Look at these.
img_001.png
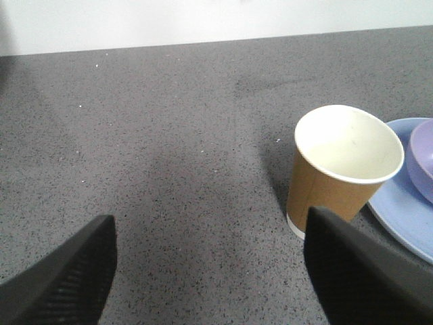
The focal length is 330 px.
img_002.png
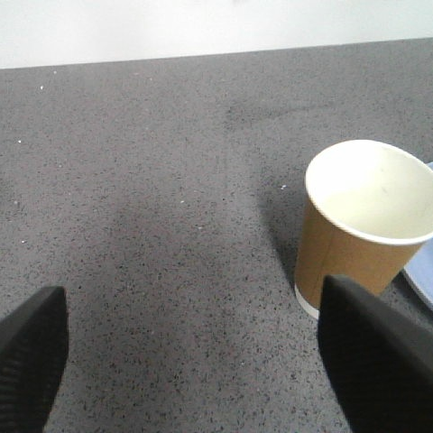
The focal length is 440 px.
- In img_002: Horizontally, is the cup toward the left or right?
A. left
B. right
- B.
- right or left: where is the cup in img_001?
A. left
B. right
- B.
